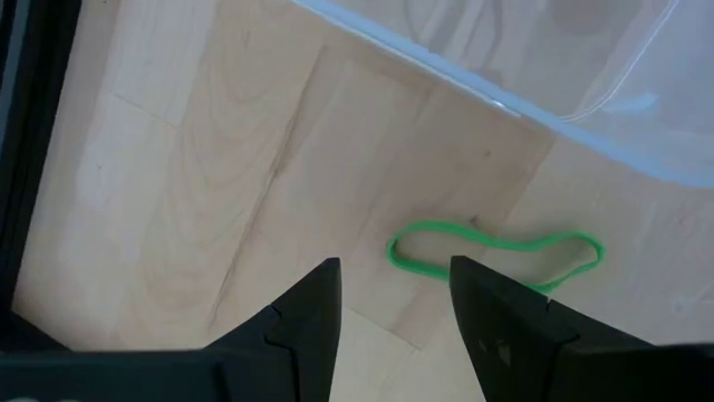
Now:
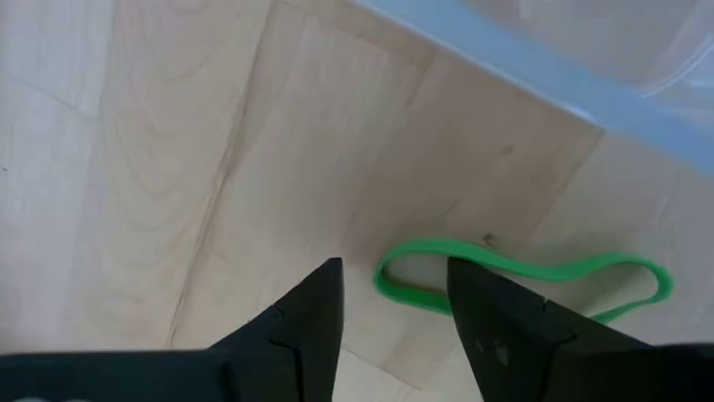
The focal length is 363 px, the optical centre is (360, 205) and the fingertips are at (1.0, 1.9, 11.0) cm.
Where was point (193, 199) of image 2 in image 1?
[247, 192]
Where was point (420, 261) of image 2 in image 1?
[423, 237]
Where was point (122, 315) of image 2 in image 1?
[176, 288]
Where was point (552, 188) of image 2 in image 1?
[519, 182]
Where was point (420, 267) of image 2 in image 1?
[424, 241]
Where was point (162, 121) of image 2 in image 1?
[229, 132]
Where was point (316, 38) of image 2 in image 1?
[351, 73]
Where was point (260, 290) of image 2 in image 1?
[294, 265]
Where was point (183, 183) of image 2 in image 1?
[240, 180]
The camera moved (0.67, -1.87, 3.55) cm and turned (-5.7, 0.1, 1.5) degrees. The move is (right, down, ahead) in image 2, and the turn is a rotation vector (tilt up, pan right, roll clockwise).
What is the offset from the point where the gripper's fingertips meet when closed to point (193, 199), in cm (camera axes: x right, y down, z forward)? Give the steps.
Match in image 1: (247, 192)
Lens distortion: small
With the camera's turn undone = (247, 192) rotated by (5.7, -0.1, -1.5) degrees = (245, 159)
Shift in x = 245 - 193 = 52 px
Pixels from centre = 245 - 360 = -115 px
Depth = (focal length * move right - pixels from centre * move ahead) / shift = (363 * 0.67 - (-115) * 3.55) / 52 = (243.21 - (-408.25)) / 52 = 651.46 / 52 = 12.5 cm
Right of the camera = (x - centre x) * depth / focal length = (193 - 360) * 12.5 / 363 = -5.8 cm
Down from the camera = (y - centre y) * depth / focal length = (199 - 205) * 12.5 / 363 = -0.2 cm
Offset = (right, down, depth) - fingertips = (-5.8, -0.2, 12.5) - (1.0, 1.9, 11.0) = (-6.8, -2.1, 1.5) cm
Would closing now pinch that exact spot? no
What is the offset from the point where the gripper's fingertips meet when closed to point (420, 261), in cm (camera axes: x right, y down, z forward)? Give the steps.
Match in image 1: (423, 237)
Lens distortion: small
With the camera's turn undone = (423, 237) rotated by (5.7, -0.1, -1.5) degrees = (422, 199)
Shift in y = 199 - 261 = -62 px
Pixels from centre = 199 - 205 = -6 px
Depth = (focal length * move down - pixels from centre * move ahead) / shift = (363 * (-1.87) - (-6) * 3.55) / (-62) = (-678.81 - (-21.3)) / (-62) = -657.51 / (-62) = 10.6 cm
Right of the camera = (x - centre x) * depth / focal length = (420 - 360) * 10.6 / 363 = 1.8 cm
Down from the camera = (y - centre y) * depth / focal length = (261 - 205) * 10.6 / 363 = 1.6 cm
Offset = (right, down, depth) - fingertips = (1.8, 1.6, 10.6) - (1.0, 1.9, 11.0) = (0.8, -0.3, -0.4) cm
Would closing now pinch that exact spot? yes
